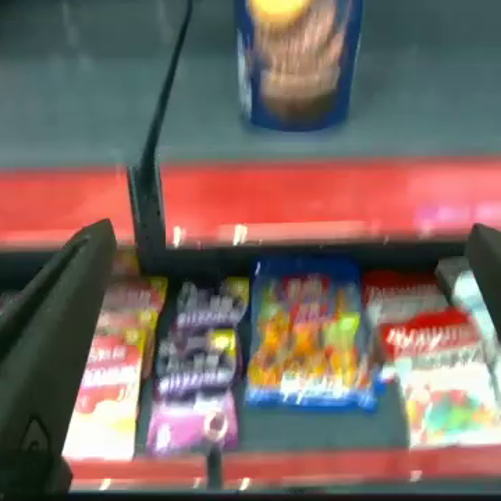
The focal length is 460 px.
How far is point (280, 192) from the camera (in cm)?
24.3
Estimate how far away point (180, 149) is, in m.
0.25
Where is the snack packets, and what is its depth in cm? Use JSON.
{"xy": [301, 347], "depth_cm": 58.5}
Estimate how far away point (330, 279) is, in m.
0.66
